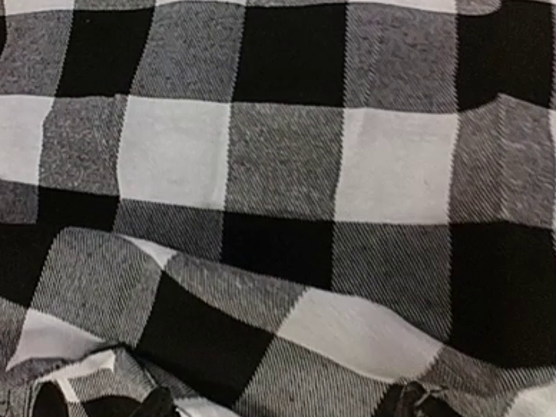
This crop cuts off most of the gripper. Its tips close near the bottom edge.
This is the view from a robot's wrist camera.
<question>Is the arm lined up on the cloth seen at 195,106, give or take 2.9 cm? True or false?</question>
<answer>False.</answer>
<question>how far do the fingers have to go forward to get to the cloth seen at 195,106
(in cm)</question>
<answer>10.4 cm.</answer>
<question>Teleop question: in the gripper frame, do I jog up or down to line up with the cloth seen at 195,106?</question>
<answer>Up.</answer>
